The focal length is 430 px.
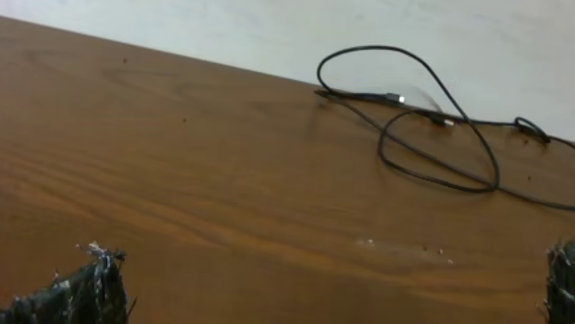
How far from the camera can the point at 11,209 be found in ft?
1.151

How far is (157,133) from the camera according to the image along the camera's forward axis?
46.3cm

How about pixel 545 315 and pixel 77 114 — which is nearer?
pixel 545 315

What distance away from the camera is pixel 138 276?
1.012ft

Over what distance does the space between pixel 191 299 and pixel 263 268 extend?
5.6cm

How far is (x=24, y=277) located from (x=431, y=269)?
292 mm

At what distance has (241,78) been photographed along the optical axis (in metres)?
0.603

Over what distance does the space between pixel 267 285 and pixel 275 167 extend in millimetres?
146

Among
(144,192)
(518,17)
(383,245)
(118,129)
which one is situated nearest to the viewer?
(383,245)

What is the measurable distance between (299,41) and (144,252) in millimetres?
377

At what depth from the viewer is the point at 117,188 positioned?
38.3 cm

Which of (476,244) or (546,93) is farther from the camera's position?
(546,93)

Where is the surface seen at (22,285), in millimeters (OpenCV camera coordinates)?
(-170, 79, 296)

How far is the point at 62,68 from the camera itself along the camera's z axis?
22.09 inches

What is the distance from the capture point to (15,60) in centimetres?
56.4

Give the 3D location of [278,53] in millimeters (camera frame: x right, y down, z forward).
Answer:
(-12, -157, 610)

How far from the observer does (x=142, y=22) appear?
2.072 feet

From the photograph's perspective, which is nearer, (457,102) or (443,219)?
(443,219)

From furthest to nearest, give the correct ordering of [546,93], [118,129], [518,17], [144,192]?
[546,93] → [518,17] → [118,129] → [144,192]

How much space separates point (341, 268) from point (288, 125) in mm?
220

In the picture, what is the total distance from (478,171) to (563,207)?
0.094 metres

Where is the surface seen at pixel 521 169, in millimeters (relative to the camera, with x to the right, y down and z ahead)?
(278, 10, 479)

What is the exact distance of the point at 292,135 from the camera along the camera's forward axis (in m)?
0.487
